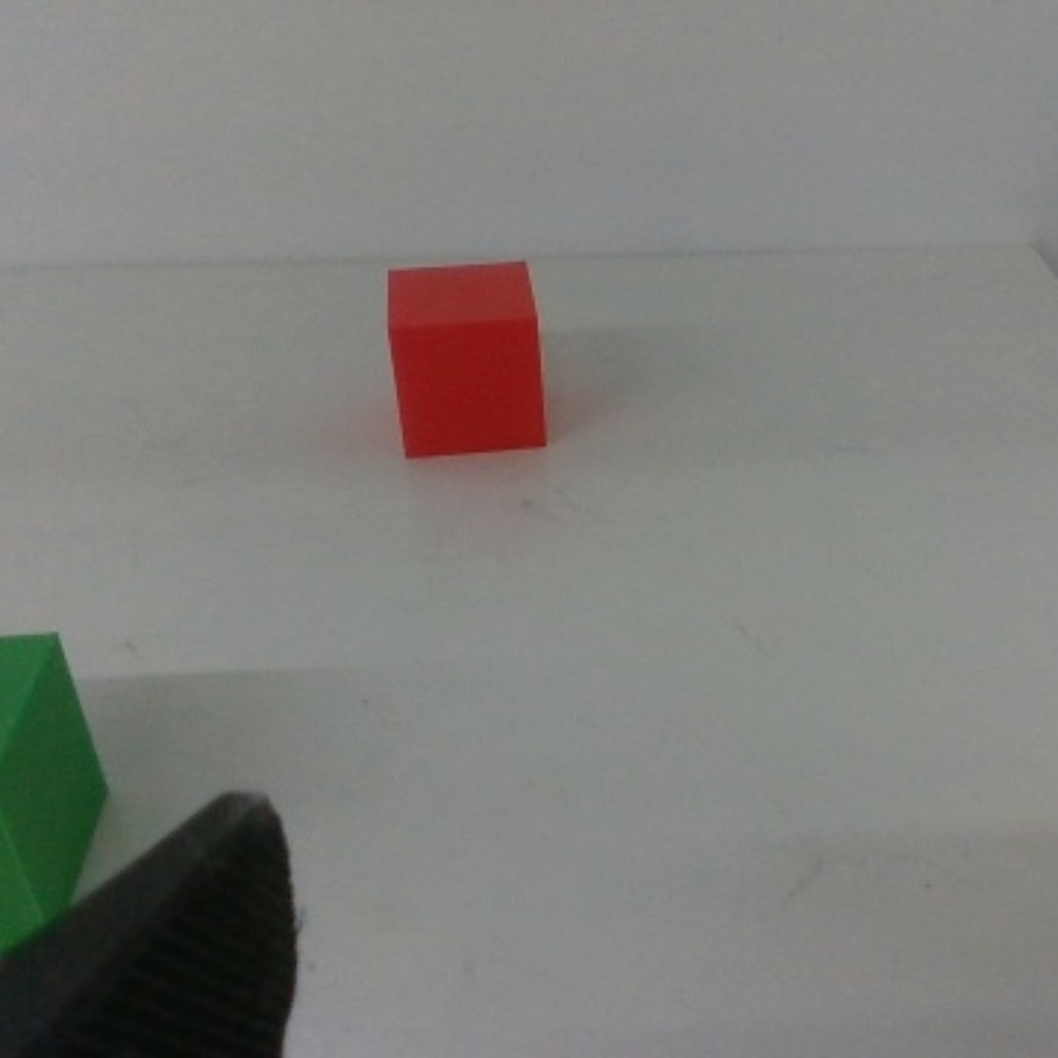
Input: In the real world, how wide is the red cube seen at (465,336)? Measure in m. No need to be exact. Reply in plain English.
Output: Side to side, the width of the red cube seen at (465,336) is about 0.05 m.
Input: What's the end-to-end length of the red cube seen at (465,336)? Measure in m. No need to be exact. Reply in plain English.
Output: Judging from the image, the red cube seen at (465,336) is about 0.07 m long.
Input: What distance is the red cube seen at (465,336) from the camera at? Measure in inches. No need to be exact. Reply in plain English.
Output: The red cube seen at (465,336) has a depth from the camera of 18 in.
